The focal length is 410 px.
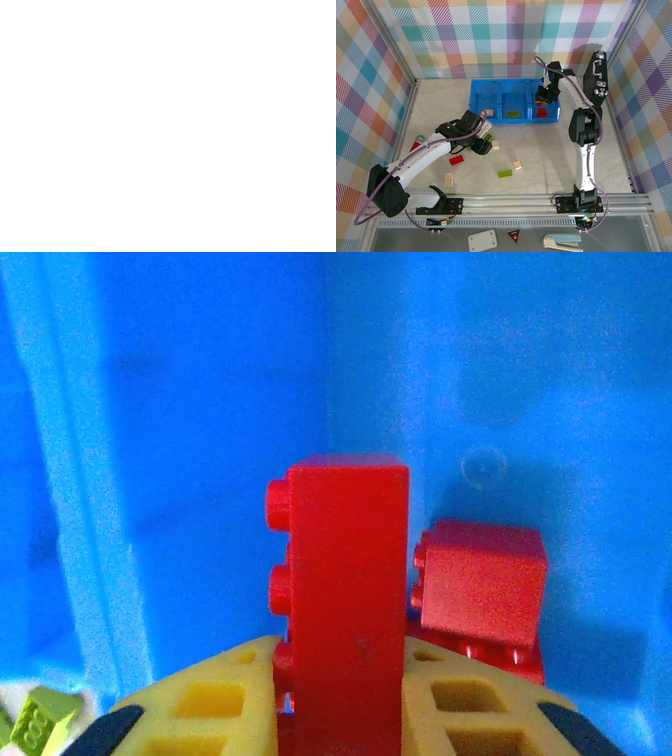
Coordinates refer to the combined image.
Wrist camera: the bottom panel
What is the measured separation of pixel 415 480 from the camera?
0.171m

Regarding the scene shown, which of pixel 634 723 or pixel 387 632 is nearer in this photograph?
pixel 387 632

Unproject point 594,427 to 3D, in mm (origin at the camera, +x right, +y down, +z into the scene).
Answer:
(92, -27, 144)

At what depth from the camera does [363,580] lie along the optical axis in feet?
0.233

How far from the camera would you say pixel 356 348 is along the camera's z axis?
0.545ft

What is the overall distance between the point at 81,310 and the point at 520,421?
139 millimetres

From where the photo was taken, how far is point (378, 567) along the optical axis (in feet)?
0.232

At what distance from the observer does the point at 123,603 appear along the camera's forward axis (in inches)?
3.59

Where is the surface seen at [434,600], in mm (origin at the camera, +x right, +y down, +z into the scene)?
(37, 34, 147)

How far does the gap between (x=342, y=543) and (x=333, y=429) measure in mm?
115

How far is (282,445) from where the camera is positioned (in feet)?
0.469

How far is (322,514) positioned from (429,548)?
0.083m

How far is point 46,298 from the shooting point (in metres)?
0.075

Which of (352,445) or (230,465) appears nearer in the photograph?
(230,465)

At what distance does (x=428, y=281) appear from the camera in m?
0.151

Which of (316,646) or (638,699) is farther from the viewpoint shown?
(638,699)

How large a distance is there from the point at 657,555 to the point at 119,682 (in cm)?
17.6
